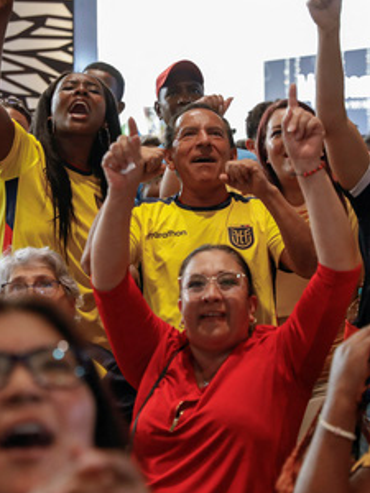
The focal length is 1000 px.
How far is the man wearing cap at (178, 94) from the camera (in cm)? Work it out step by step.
Edge pixels: (154, 110), (200, 69)
Real size ≈ 27.1 cm
Apparent size = √((200 - 154)² + (110 - 69)²) = 62 px
Distance from the camera = focal length × real size / apparent size = 1000 × 27.1 / 62 = 437.1 cm
